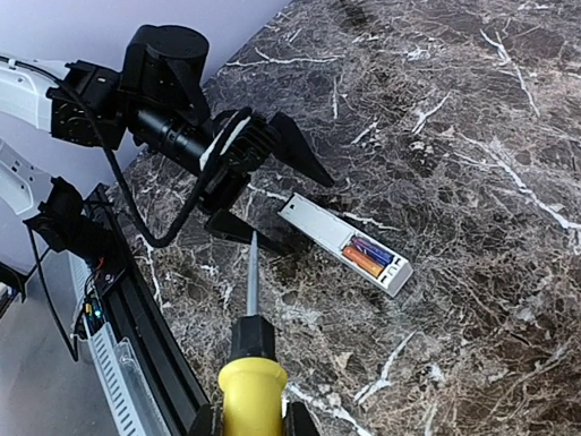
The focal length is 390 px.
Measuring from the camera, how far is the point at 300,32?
640 mm

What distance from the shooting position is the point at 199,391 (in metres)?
0.355

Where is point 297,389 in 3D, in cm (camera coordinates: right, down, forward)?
(0.8, 14.6, 31.1)

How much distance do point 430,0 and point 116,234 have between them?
0.617m

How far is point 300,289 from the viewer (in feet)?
1.201

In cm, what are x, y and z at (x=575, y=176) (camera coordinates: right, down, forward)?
(25.1, -3.7, 27.7)

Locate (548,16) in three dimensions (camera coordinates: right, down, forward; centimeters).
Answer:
(33.4, -25.2, 37.5)

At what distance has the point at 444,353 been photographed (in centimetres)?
26.9

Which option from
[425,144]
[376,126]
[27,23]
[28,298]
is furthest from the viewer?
[28,298]

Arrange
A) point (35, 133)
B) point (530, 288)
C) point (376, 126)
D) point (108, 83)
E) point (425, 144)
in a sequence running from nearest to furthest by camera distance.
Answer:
point (530, 288), point (108, 83), point (425, 144), point (376, 126), point (35, 133)

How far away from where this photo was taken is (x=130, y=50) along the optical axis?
28.8 cm

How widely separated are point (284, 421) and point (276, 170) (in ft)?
1.320

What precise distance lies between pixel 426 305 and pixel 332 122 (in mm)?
259

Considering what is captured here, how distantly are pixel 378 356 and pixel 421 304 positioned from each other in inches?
2.13

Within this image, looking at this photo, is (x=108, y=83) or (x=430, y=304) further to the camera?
(x=108, y=83)

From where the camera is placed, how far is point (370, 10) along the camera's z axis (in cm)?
56.7

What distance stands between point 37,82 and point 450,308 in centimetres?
41.5

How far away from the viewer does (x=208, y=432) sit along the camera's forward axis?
0.246 feet

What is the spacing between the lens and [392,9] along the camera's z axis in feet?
1.773

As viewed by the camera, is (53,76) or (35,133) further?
(35,133)

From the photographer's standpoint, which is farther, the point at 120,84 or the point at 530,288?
the point at 120,84

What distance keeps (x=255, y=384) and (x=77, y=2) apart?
0.727 metres

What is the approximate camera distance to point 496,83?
1.216 ft
